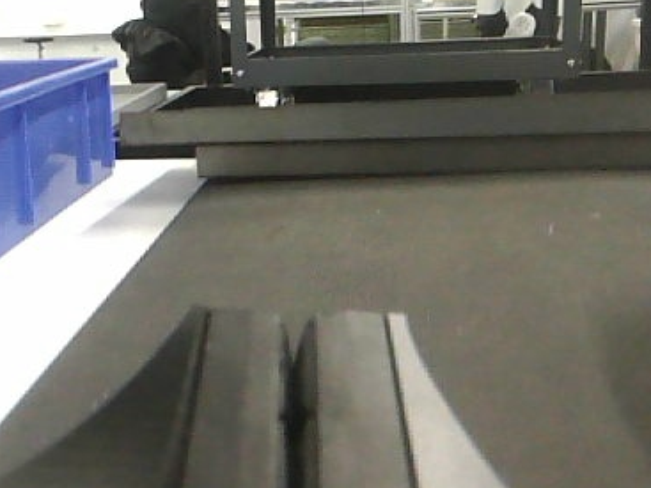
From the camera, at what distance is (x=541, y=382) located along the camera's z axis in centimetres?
51.0

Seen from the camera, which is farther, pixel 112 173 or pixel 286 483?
pixel 112 173

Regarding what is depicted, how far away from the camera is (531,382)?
0.510 meters

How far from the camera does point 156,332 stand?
0.624 meters

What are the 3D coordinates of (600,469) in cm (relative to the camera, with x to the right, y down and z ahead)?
(12.6, 10.3, 42.3)

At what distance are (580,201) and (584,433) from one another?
0.463 m

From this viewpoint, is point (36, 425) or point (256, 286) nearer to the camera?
point (36, 425)

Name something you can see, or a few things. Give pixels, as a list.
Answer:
- seated person (172, 9)

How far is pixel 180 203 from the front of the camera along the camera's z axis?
3.081ft

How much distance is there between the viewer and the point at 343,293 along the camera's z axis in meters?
0.661

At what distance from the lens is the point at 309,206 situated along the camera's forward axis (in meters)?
0.901

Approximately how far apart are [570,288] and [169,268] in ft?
1.082

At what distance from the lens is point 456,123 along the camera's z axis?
971mm

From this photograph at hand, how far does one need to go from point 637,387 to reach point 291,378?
1.434 feet

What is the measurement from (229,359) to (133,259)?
71.1cm

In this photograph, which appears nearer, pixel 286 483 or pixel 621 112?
pixel 286 483

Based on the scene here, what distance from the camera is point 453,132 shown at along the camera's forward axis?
0.974m

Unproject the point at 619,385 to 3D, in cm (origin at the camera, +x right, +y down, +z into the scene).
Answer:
(16.1, 7.7, 50.2)
